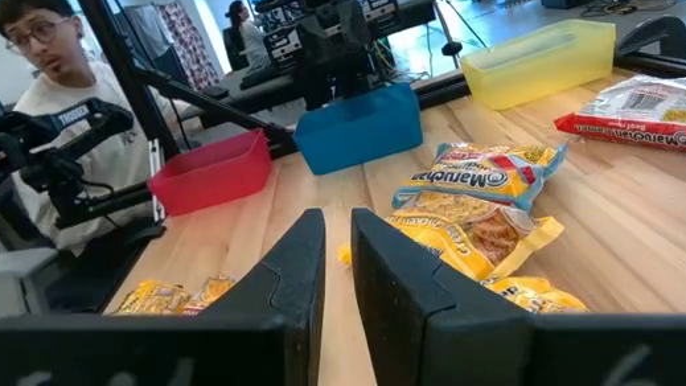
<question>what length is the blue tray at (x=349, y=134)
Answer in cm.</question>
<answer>17.3cm</answer>
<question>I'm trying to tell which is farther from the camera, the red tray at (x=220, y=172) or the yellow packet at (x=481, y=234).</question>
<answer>the red tray</answer>
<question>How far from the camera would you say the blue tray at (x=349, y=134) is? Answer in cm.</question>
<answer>60.3cm</answer>
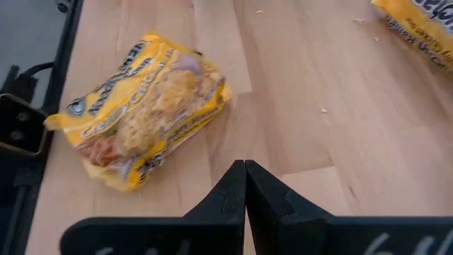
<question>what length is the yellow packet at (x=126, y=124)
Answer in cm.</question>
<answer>12.1cm</answer>
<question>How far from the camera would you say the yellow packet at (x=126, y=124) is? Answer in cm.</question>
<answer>16.5cm</answer>
